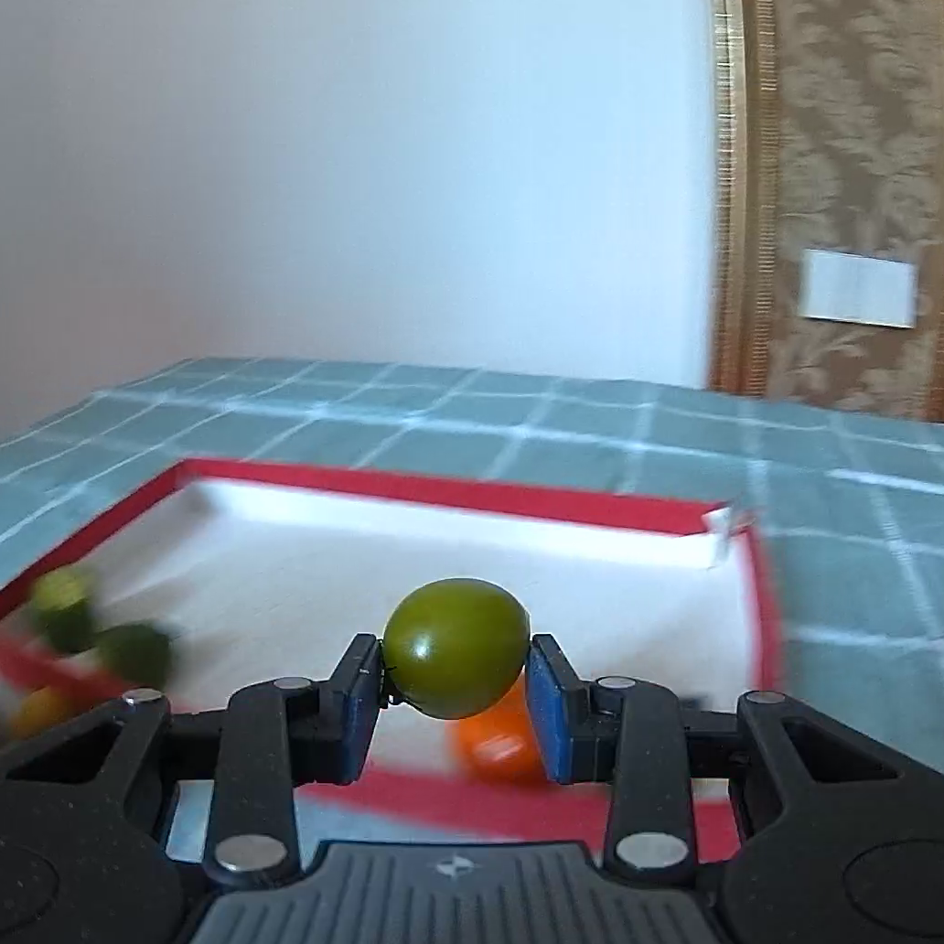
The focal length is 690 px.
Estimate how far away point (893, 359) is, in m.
0.797
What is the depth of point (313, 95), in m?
0.805
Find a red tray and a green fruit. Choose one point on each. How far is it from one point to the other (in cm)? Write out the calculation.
Red tray: at (761, 610), depth ≈ 25.4 cm
Green fruit: at (454, 647), depth ≈ 12.3 cm
Difference in the image plane ≈ 12.6 cm
Depth difference = 25.4 - 12.3 = 13.1 cm
Total distance = sqrt(difference in the image plane^2 + depth difference^2) = sqrt(12.6^2 + 13.1^2) = 18.2 cm
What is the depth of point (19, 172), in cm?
84.6
